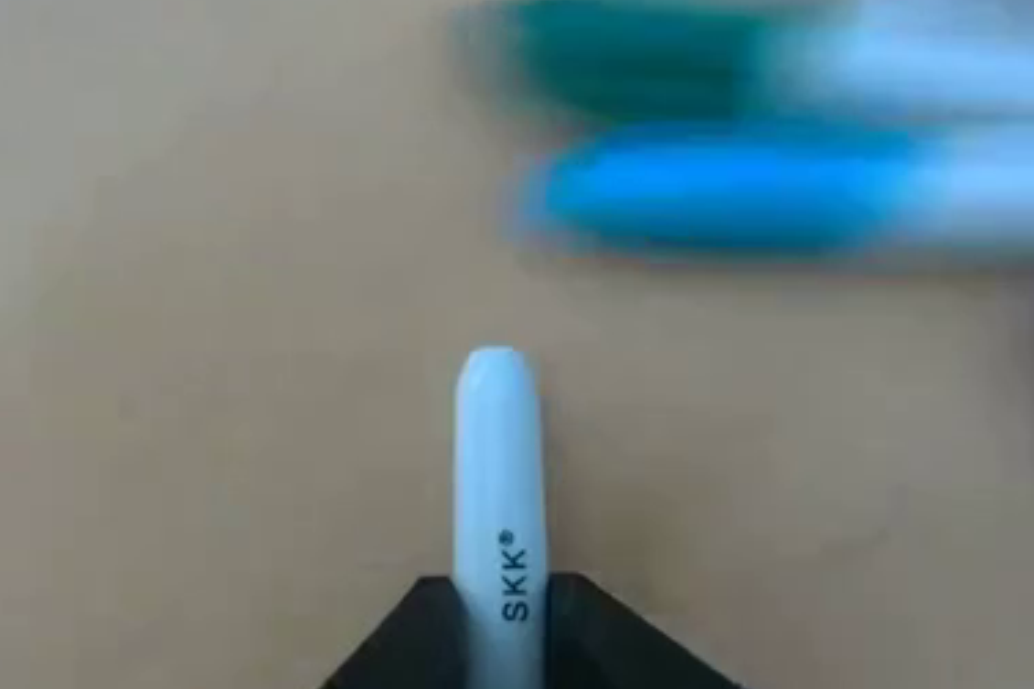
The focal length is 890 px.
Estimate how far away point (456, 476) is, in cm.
10.6
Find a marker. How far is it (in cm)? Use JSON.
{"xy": [1018, 190], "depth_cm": 9.6}
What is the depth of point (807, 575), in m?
0.107
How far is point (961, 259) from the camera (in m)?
0.106
